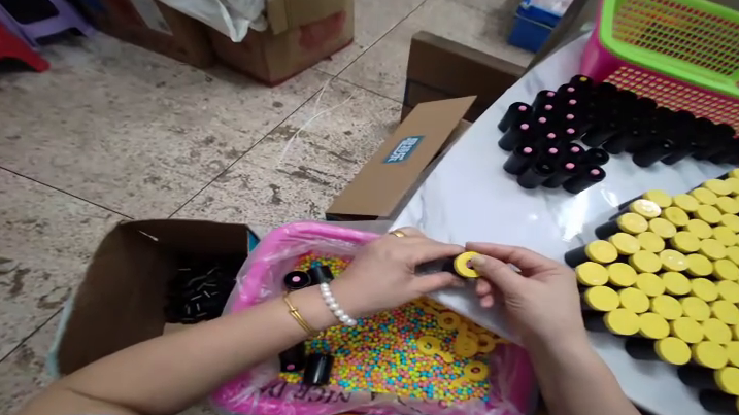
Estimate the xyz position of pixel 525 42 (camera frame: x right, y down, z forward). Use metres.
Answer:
(0.762, -1.036, 1.743)

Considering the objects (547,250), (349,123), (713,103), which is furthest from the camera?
(349,123)

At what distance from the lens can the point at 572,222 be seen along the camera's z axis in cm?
38.6

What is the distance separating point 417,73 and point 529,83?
1.811 feet

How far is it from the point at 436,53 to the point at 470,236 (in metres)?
0.77

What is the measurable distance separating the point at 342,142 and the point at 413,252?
109.1cm

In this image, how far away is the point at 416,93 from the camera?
1.11m

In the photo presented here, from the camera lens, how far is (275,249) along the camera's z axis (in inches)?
14.30

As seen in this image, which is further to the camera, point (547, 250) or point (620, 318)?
point (547, 250)

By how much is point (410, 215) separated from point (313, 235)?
11.4 centimetres

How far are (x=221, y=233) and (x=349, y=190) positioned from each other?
2.087 ft

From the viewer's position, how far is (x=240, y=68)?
4.719ft

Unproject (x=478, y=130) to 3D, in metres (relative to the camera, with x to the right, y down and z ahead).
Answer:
(0.145, -0.132, 0.458)

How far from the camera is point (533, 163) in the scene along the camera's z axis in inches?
15.10

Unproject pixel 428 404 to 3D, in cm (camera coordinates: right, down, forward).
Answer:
(6.7, 30.3, 33.8)

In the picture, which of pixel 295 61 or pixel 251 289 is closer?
pixel 251 289

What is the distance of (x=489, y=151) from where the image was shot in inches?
17.23

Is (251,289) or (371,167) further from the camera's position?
(371,167)

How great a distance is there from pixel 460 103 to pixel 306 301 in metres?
0.78

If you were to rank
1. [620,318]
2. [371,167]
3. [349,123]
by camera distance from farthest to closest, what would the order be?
1. [349,123]
2. [371,167]
3. [620,318]

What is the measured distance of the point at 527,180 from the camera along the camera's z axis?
0.40 m

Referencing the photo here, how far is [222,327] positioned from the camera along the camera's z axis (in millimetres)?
266

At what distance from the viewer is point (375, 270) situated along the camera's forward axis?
271 millimetres
